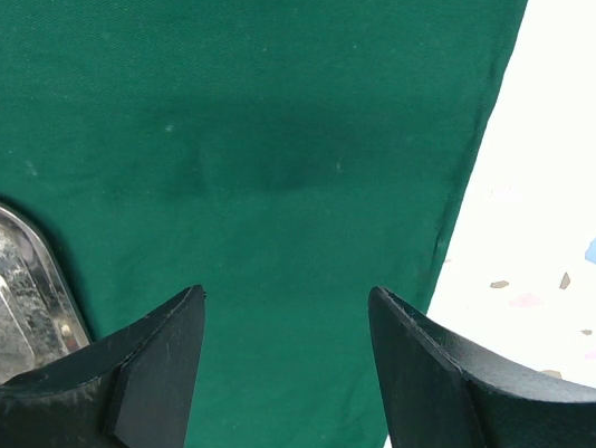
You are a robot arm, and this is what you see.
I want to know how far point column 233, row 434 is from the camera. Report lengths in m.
about 0.284 m
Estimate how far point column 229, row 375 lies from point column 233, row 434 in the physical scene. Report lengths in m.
about 0.058 m
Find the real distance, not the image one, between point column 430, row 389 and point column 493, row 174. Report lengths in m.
about 0.145 m
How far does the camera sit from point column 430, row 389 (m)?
about 0.084 m
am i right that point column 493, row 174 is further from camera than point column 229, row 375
nope
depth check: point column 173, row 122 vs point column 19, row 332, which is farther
point column 19, row 332
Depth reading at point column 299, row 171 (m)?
about 0.192 m
